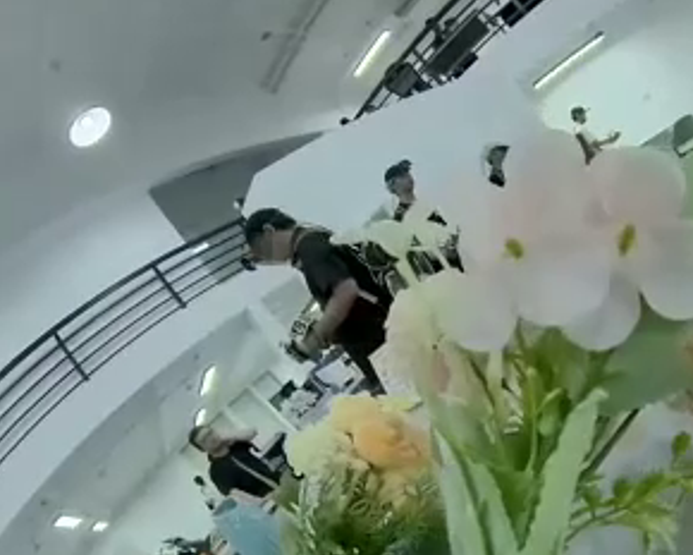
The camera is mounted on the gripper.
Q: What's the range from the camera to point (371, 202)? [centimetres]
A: 430.1 centimetres
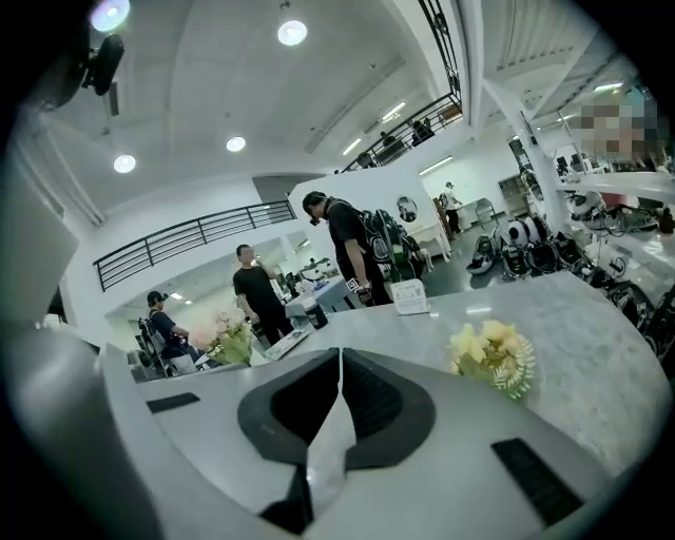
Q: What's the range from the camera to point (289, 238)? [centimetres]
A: 527.9 centimetres
